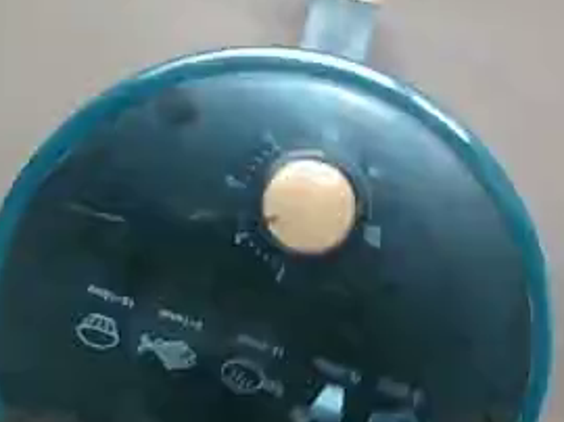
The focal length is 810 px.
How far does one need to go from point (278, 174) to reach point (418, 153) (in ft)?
0.17

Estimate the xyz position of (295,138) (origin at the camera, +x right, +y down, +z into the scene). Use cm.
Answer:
(0.5, -2.5, 28.3)

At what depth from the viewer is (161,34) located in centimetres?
53.6

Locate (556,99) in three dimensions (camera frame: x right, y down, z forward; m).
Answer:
(0.185, -0.076, 0.535)

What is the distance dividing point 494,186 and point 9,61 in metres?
0.37

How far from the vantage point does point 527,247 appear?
0.29 meters

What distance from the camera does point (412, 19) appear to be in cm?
53.1

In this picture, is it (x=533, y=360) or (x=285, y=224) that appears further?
(x=533, y=360)

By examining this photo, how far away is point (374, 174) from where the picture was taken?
284 mm

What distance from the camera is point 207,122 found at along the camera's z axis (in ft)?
0.93

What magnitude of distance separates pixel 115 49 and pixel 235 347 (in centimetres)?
30.6

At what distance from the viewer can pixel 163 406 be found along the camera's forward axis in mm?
295

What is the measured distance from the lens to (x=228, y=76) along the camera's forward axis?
11.08 inches

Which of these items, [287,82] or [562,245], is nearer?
[287,82]

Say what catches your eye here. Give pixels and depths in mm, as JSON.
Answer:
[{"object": "knob", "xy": [310, 205], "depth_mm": 266}]

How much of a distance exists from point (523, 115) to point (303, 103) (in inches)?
11.82

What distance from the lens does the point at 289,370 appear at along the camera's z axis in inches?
11.52
